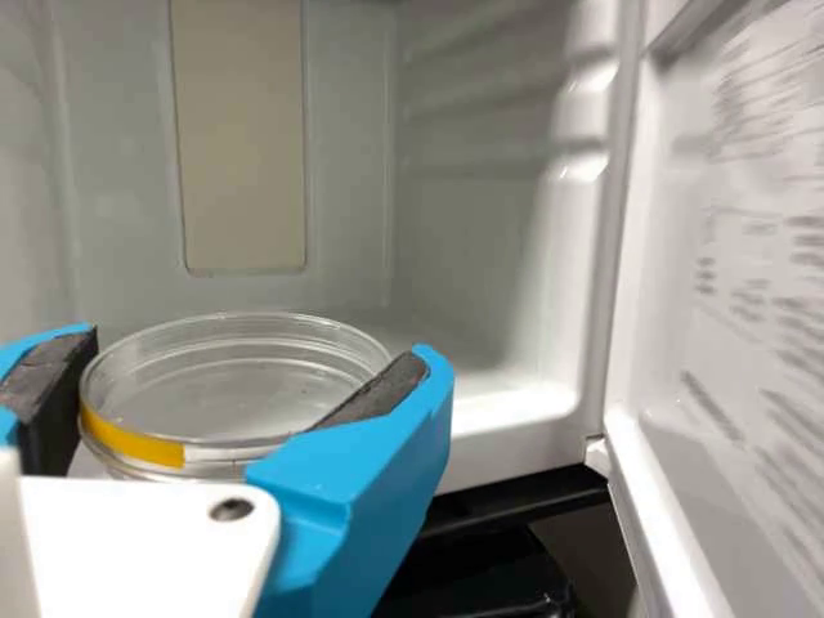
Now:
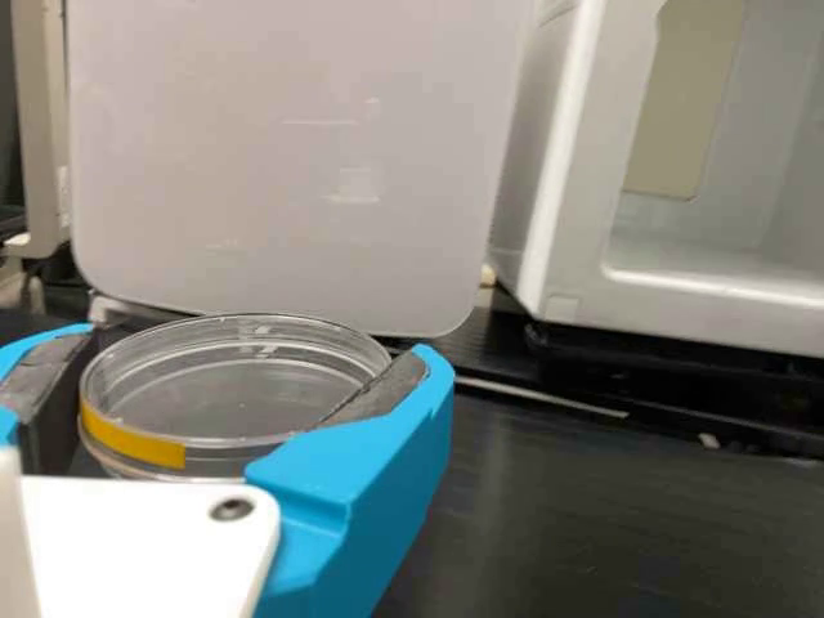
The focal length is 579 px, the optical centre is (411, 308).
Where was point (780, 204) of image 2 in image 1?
[392, 262]
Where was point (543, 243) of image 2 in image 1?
out of view
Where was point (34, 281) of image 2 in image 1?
out of view
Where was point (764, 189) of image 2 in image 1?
[372, 249]
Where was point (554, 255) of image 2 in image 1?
out of view
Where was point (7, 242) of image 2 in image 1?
out of view
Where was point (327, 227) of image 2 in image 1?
out of view
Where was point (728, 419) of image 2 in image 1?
out of view
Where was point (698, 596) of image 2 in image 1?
out of view
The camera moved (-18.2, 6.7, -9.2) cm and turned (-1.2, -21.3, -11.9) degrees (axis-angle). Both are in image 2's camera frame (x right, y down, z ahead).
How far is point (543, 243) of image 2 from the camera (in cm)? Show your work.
In image 1: out of view, so can't triangulate
Depth by eye ~ 34.7 cm
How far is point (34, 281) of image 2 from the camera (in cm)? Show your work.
In image 1: out of view, so can't triangulate
Depth by eye ~ 52.1 cm
